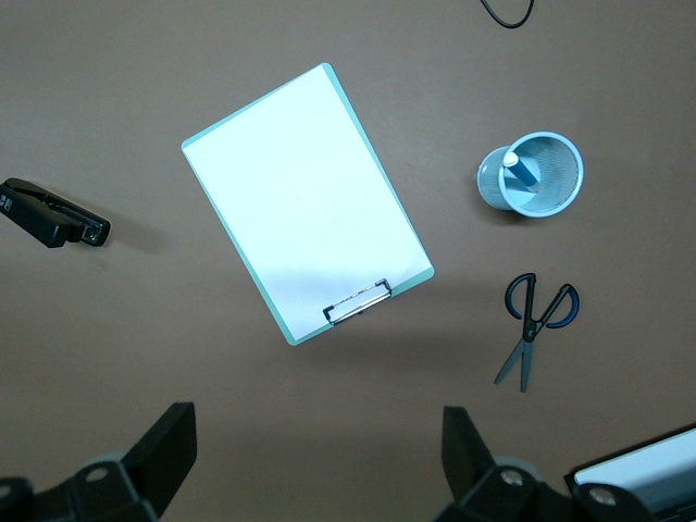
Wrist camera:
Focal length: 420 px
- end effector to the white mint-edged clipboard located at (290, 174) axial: 404 mm.
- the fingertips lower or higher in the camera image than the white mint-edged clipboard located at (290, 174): Lower.
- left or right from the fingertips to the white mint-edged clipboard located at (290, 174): Left.
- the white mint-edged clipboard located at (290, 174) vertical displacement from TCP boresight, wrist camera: 129 mm up.
